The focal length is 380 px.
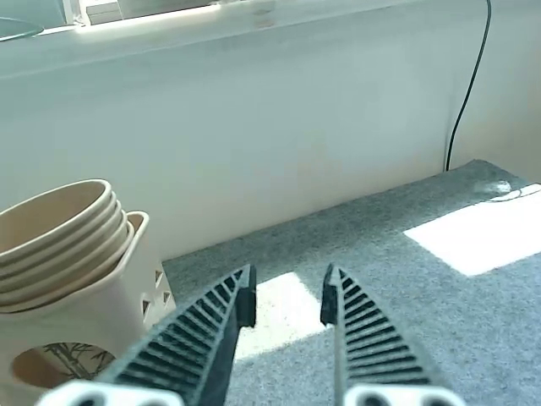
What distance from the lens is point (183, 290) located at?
1.376 ft

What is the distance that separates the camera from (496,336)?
29.5 centimetres

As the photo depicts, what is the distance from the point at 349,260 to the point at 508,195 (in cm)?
23.0

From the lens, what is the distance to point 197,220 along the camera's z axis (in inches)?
18.98

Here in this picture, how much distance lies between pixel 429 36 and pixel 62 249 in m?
0.489

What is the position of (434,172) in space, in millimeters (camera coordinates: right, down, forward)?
(230, -47, 574)

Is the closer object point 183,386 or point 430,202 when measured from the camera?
point 183,386

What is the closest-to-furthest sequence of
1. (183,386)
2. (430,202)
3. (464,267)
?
(183,386), (464,267), (430,202)

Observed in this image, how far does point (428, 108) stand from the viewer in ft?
1.730

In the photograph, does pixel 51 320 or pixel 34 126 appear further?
pixel 34 126

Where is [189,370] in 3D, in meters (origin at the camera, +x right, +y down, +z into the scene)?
(-0.020, 0.037, 0.085)

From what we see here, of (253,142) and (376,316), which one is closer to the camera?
(376,316)

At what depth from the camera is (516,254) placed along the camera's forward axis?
0.379m

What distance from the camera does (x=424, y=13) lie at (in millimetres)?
471

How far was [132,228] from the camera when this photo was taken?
0.199 meters

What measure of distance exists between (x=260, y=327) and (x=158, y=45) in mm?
287

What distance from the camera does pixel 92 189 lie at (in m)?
0.205

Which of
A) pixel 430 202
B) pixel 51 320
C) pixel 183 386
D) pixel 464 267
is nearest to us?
pixel 183 386

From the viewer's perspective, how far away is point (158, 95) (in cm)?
40.9

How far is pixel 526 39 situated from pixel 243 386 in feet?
1.903

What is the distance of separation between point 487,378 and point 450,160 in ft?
1.245

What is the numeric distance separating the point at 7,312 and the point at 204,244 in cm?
33.5

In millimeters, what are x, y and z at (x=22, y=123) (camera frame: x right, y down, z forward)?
(-256, -79, 377)
